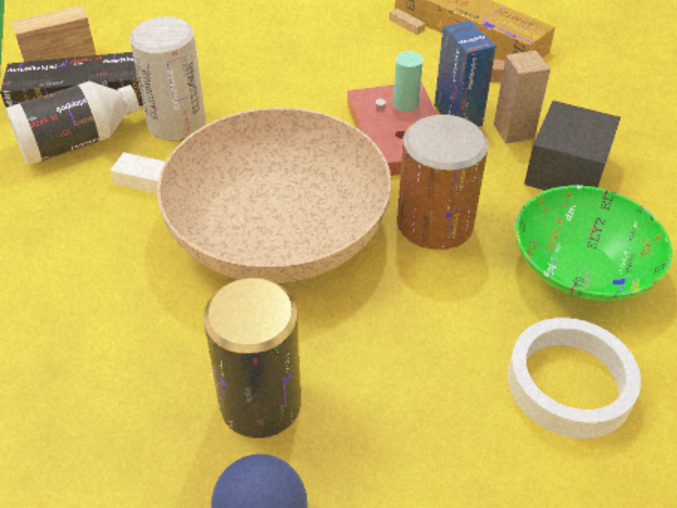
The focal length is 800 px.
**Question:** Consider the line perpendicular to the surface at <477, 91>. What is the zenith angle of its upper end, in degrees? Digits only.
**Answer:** 90

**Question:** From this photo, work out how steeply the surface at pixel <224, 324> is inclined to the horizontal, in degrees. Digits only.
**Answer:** 0

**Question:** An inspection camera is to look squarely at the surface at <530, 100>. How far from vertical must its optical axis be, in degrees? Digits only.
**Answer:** 90

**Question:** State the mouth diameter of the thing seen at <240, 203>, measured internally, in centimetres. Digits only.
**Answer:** 21.2

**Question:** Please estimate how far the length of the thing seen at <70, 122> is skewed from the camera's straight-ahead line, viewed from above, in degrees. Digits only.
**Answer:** 59

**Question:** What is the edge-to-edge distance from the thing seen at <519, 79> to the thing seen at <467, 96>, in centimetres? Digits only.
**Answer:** 1.2

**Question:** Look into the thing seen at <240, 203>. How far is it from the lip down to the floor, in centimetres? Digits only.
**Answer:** 5.5

